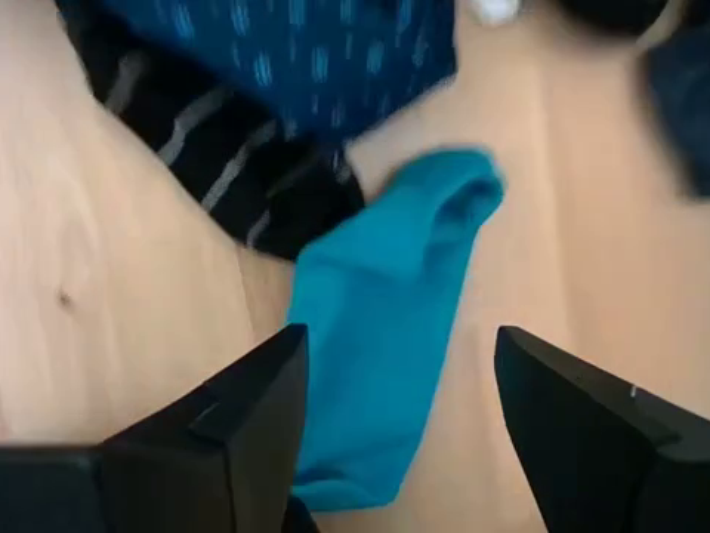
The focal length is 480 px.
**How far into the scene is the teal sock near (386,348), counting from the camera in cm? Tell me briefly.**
The camera sees the teal sock near (386,348) at a depth of 19.2 cm.

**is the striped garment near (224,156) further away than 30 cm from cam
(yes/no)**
no

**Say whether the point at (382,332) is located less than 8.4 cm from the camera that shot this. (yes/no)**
no

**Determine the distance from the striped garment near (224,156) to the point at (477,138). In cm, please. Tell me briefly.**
From the striped garment near (224,156) to the point at (477,138) it is 10.6 cm.

